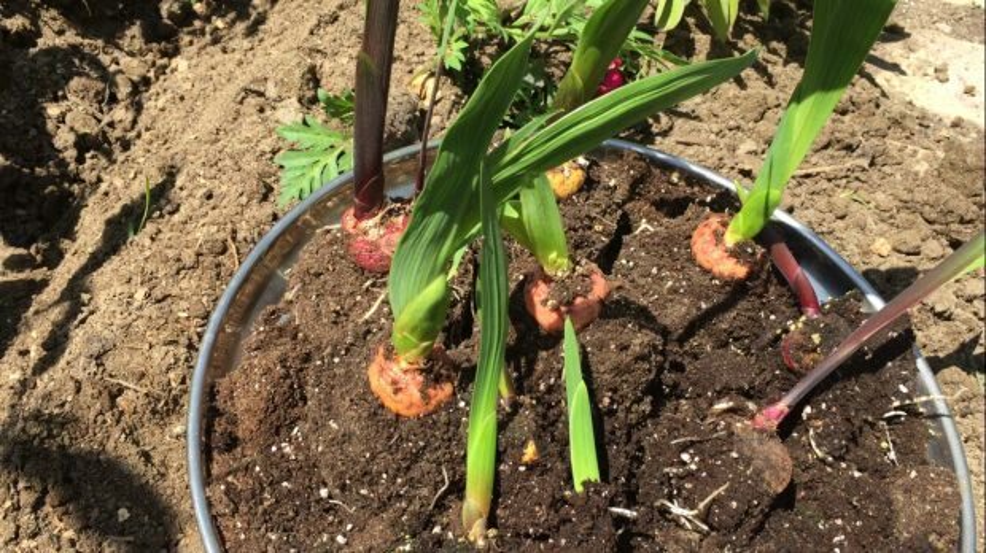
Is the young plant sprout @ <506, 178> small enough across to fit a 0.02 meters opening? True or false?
False.
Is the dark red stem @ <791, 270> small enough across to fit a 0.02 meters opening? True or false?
True.
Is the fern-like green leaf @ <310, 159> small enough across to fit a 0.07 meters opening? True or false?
True.
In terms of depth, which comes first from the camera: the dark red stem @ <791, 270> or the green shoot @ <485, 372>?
The green shoot.
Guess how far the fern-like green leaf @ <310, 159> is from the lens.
~739 millimeters.
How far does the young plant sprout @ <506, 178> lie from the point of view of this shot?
~520 millimeters.
